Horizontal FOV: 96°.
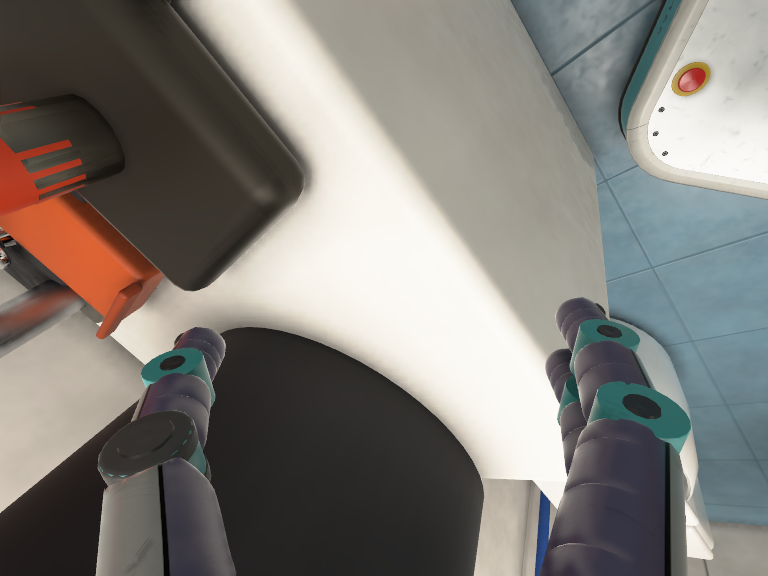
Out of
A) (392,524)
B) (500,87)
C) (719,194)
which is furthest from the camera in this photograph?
(719,194)

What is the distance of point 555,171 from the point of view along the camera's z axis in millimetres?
486

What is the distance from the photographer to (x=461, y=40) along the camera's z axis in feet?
1.234

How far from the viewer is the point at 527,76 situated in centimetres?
58.6

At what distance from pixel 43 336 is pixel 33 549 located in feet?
1.635

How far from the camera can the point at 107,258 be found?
313 millimetres

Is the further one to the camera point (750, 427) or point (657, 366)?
point (750, 427)

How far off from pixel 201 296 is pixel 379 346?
0.706 feet

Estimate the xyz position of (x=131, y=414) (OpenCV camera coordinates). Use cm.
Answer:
(-22.1, 11.1, 30.2)

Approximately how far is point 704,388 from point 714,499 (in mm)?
673

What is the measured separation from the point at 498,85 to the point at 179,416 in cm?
48.2

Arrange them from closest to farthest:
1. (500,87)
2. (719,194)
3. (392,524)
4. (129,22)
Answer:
(129,22), (392,524), (500,87), (719,194)

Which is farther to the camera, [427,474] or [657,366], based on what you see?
[657,366]

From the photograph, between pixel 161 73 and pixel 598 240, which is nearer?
pixel 161 73

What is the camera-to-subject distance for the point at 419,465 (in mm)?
291

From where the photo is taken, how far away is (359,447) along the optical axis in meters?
0.272

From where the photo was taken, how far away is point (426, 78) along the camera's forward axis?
27.0cm

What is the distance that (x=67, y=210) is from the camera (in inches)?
11.67

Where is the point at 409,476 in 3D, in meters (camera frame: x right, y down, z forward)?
(0.021, 0.153, 0.280)

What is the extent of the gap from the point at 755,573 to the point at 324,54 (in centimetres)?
219.5

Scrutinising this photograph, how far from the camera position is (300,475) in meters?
0.244

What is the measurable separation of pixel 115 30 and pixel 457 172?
206 mm

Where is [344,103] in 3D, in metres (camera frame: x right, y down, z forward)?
(-0.022, -0.103, 0.191)
